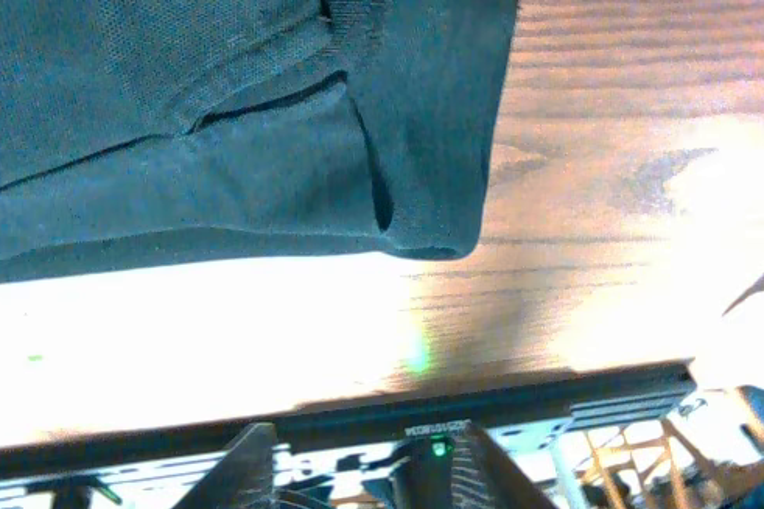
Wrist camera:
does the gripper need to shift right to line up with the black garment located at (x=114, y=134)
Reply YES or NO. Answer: NO.
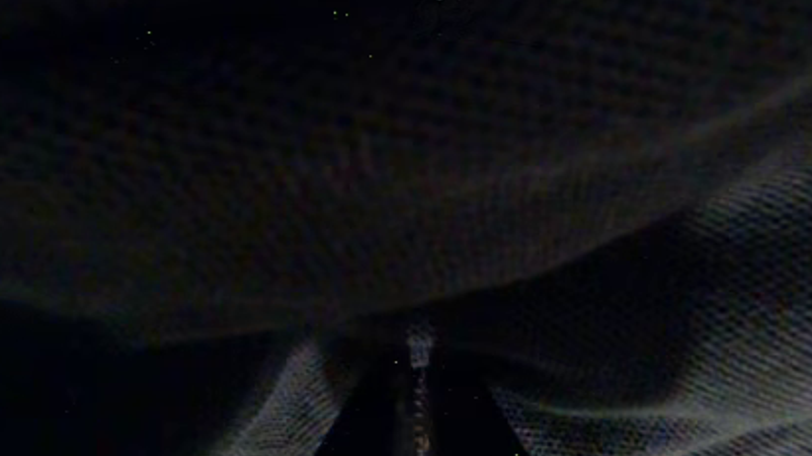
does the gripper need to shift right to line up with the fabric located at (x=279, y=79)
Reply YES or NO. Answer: NO.
